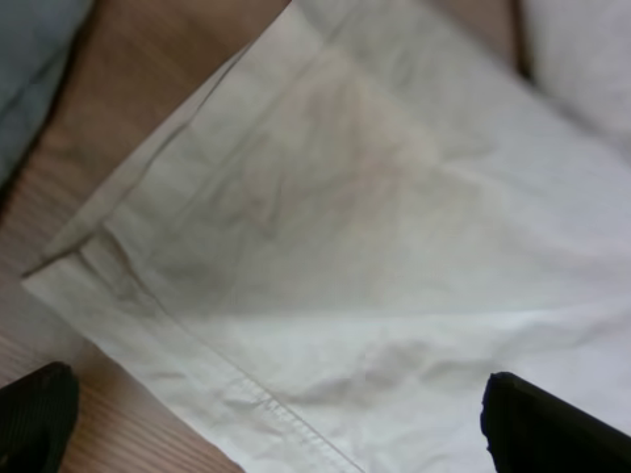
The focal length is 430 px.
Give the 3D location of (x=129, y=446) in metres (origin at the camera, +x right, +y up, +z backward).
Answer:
(-0.121, -0.137, -0.267)

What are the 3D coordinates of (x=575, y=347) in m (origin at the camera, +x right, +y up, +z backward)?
(0.172, -0.074, -0.296)

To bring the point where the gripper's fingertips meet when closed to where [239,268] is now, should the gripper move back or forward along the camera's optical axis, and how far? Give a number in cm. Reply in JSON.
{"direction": "forward", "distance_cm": 15.3}

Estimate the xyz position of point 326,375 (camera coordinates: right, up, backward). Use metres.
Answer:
(0.006, -0.088, -0.273)

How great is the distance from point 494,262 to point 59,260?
258 millimetres

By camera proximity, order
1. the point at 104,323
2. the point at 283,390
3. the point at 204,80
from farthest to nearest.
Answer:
1. the point at 283,390
2. the point at 104,323
3. the point at 204,80

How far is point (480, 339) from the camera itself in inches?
11.13

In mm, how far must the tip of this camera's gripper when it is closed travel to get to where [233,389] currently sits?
188

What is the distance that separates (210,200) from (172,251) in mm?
37

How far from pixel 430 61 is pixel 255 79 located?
0.095 meters

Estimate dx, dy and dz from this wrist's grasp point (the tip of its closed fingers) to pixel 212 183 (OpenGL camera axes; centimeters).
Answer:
(-4.9, 6.4, -13.8)

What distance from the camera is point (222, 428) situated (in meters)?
0.273

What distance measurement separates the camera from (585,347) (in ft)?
0.976

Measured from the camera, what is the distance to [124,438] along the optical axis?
265 mm

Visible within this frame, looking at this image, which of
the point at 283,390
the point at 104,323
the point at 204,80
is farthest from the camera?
the point at 283,390

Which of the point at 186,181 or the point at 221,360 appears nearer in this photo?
the point at 186,181

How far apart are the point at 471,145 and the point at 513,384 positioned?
0.613ft

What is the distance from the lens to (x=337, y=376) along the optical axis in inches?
10.76

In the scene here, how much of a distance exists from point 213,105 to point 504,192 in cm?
17.4

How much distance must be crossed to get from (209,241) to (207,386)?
0.313 ft

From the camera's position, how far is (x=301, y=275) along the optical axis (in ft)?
0.836

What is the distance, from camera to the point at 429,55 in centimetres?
23.3

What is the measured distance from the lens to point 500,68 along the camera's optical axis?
0.792 ft

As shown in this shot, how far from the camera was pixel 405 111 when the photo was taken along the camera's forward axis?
0.239 meters

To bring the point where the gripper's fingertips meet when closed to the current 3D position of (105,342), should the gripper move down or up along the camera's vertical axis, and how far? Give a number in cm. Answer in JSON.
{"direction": "down", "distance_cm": 3.0}

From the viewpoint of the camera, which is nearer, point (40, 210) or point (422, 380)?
point (40, 210)
